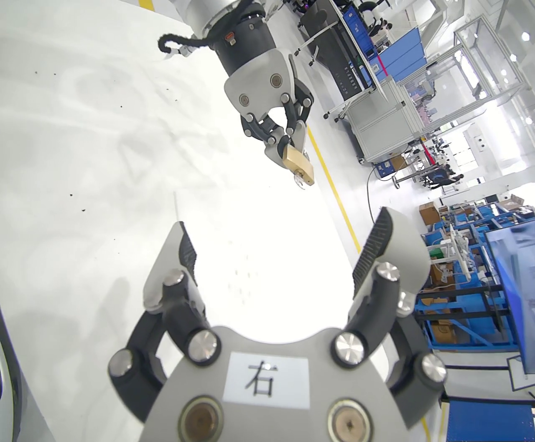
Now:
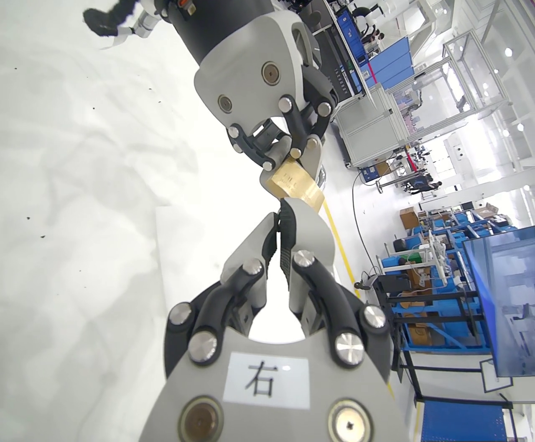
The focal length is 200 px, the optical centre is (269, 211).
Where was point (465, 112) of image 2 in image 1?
[482, 99]
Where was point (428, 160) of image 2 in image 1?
[447, 153]
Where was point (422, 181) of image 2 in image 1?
[442, 174]
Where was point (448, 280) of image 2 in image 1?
[472, 275]
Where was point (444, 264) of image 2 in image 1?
[468, 258]
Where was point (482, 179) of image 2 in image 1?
[506, 170]
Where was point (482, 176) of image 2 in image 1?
[506, 167]
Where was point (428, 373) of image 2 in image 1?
[453, 372]
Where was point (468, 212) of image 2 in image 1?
[492, 204]
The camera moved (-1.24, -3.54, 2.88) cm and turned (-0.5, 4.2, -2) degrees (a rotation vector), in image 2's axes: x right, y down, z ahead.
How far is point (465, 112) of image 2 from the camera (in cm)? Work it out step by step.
In image 1: (482, 99)
Lens distortion: too large to triangulate
Depth by eye ≈ 219.7 cm
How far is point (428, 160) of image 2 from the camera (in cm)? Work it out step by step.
In image 1: (447, 153)
Lens distortion: too large to triangulate
Depth by eye ≈ 567.6 cm
